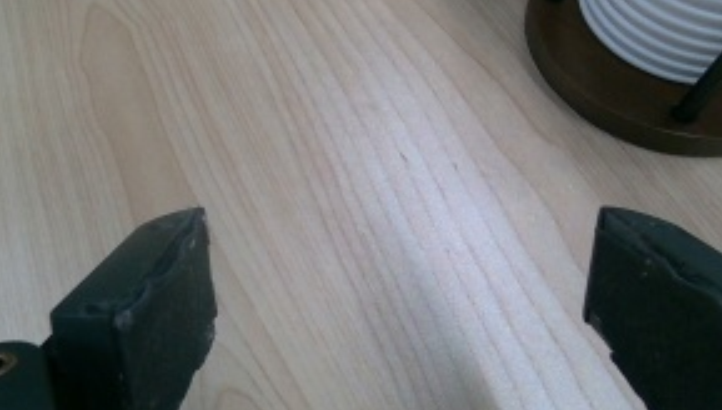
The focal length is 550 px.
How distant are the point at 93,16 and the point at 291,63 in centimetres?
9.0

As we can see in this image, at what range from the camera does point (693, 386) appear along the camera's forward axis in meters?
0.073

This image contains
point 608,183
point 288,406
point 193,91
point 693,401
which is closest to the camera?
point 693,401

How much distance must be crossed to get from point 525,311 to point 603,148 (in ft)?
0.214

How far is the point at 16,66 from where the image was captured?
21.6cm

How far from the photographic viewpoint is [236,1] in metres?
0.226

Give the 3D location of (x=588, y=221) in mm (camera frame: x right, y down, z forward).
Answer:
(72, 5, 173)

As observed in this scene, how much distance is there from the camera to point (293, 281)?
0.168m

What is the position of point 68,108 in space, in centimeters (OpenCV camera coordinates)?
(-11.1, -3.6, 20.4)

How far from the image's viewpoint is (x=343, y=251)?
0.172 meters

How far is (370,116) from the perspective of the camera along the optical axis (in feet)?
0.641

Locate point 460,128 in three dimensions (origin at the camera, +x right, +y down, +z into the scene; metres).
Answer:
(0.035, -0.027, 0.191)

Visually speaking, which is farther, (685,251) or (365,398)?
(365,398)

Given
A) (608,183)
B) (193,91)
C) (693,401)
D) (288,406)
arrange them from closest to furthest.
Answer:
(693,401) → (288,406) → (608,183) → (193,91)

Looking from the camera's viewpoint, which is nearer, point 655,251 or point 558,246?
point 655,251

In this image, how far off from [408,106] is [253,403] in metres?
0.112

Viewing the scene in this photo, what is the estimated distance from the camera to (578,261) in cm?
16.6

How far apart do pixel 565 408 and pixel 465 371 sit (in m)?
0.028

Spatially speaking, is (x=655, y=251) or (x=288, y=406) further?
(x=288, y=406)

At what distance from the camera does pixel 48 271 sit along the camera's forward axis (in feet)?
0.569

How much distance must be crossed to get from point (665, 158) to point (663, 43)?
37 millimetres

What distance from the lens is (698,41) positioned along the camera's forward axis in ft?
0.543

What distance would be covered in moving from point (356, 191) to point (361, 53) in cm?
6.0
